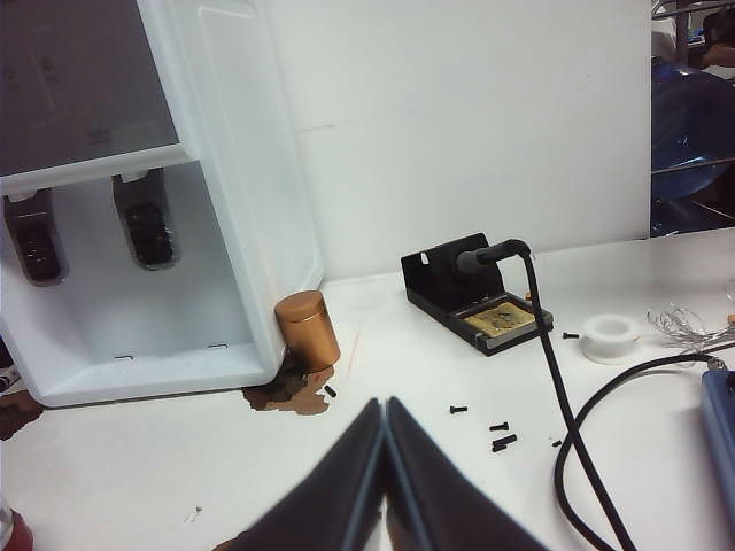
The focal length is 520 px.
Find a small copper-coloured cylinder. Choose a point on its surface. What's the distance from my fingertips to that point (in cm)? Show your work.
Where the fingertips would meet: pixel (325, 477), depth ≈ 9.6 cm
Small copper-coloured cylinder: pixel (302, 315), depth ≈ 47.6 cm
Forward = object depth − fingertip depth = 47.6 − 9.6 = 38.0 cm
Right of the fingertips ≈ -5.6 cm
Down from the fingertips ≈ 0.1 cm
Distance = √(forward² + right² + down²) = √(38.0² + (-5.6)² + 0.1²) = 38.4 cm
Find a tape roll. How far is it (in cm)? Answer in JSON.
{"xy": [611, 335], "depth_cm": 44.4}
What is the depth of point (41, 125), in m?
0.39
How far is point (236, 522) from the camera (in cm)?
34.3
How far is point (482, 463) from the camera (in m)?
0.36
